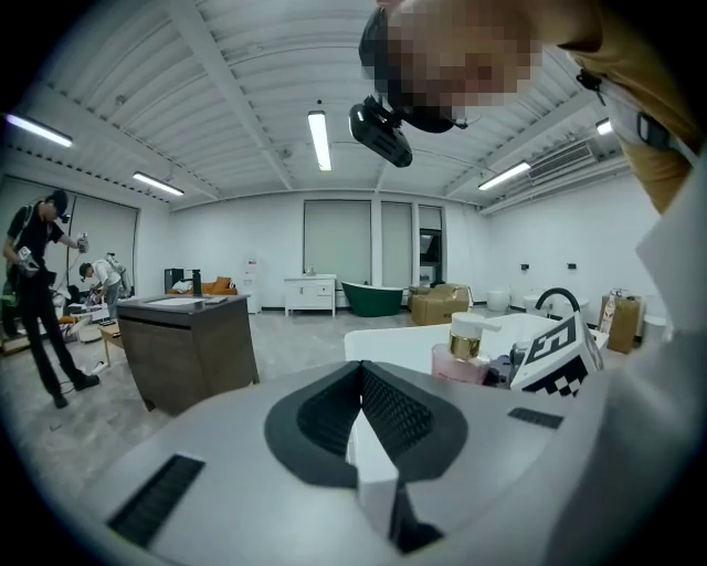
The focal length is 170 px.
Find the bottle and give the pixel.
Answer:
[464, 352]

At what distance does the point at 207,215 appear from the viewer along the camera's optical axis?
3.017 m

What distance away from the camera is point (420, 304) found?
249.5cm

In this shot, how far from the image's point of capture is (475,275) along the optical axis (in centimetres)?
366.7

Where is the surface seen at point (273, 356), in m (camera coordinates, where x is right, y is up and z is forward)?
(-0.878, -0.805, 1.558)

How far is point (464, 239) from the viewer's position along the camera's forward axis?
11.806 feet

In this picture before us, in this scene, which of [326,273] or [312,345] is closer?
[312,345]

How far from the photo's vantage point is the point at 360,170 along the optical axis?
9.220 feet

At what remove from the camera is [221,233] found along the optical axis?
10.170 feet

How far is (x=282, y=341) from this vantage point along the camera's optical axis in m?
1.939

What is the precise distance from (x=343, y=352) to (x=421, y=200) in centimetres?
360.9

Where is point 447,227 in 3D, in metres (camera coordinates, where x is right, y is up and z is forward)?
(2.155, 1.258, 3.552)

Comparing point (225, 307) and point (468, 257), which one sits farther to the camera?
point (468, 257)

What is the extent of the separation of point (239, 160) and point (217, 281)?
251.6 cm

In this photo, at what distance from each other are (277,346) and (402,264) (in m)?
2.925

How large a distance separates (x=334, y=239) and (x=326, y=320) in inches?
66.63

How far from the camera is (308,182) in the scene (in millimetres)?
3109

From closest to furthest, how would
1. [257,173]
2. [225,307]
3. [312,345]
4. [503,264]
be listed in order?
[225,307] → [312,345] → [257,173] → [503,264]

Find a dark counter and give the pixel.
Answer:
(188, 343)
